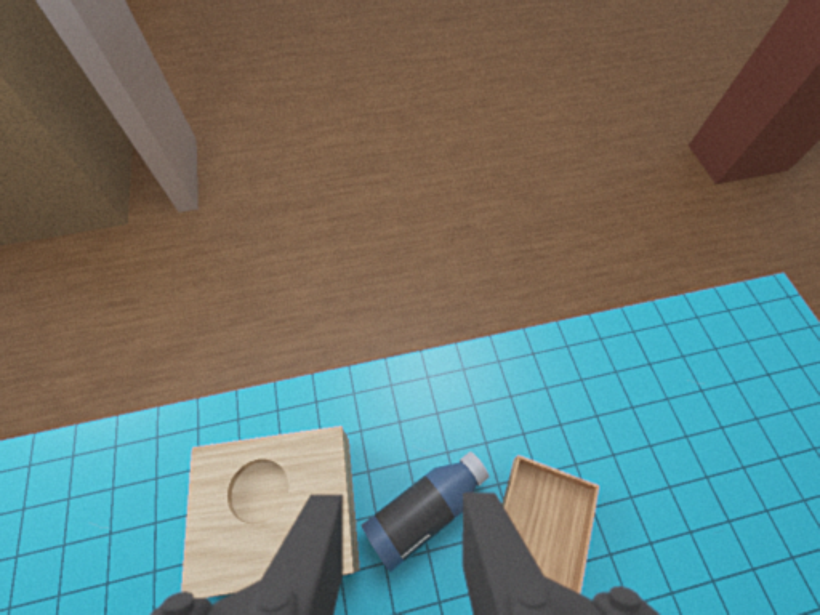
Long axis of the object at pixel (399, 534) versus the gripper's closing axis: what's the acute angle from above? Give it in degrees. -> 36
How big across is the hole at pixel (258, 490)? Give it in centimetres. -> 5.4
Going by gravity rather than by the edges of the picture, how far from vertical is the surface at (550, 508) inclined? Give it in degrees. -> 90
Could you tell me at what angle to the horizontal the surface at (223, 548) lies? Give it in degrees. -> 0
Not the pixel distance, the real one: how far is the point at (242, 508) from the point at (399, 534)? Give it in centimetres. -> 14.3
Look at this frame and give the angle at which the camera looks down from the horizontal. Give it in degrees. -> 62
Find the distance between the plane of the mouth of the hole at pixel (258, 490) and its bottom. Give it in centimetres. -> 1.3
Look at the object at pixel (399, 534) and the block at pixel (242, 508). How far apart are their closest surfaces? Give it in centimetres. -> 0.7
